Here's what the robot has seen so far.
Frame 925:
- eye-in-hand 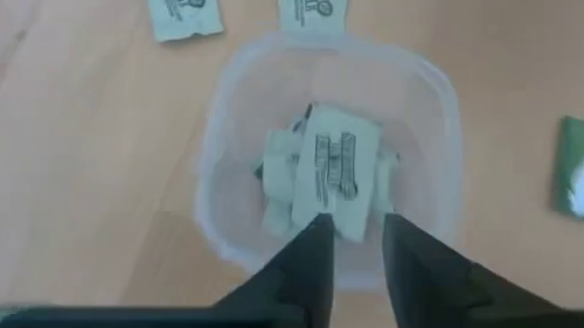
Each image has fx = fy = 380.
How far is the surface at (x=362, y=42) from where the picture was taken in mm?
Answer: 194mm.
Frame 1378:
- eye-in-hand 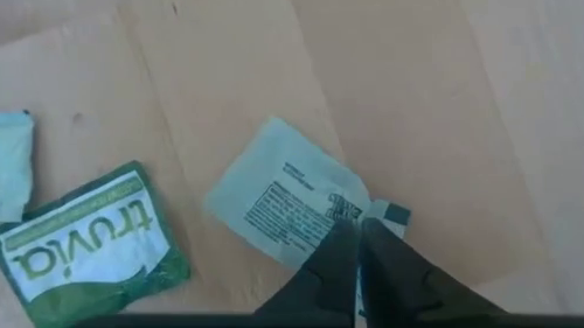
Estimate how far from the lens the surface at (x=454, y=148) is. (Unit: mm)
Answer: 104mm.
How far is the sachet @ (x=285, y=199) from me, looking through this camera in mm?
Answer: 108mm.
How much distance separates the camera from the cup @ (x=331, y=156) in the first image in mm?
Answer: 169mm.
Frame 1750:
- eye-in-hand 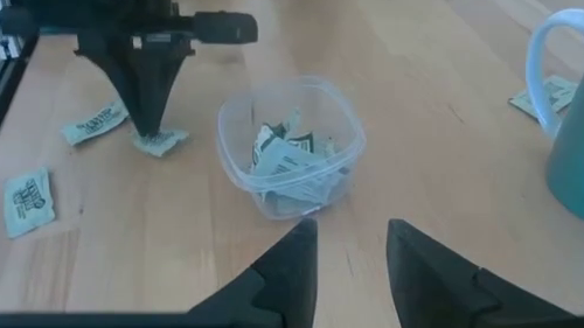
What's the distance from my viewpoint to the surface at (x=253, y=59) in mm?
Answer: 394mm.
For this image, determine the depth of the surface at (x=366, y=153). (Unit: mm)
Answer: 290mm.
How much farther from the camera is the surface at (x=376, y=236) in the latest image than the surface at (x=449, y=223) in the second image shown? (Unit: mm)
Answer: 139mm.
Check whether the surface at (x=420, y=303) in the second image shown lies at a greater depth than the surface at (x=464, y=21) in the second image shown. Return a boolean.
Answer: False
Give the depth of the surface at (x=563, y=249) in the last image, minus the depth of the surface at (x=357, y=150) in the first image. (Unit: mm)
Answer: 47mm.
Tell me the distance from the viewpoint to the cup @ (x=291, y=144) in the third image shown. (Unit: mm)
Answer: 239mm.
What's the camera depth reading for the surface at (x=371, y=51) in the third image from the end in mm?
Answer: 193mm.
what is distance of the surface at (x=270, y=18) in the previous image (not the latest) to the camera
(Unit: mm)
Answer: 110mm.
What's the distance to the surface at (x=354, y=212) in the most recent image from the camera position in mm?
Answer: 256mm.
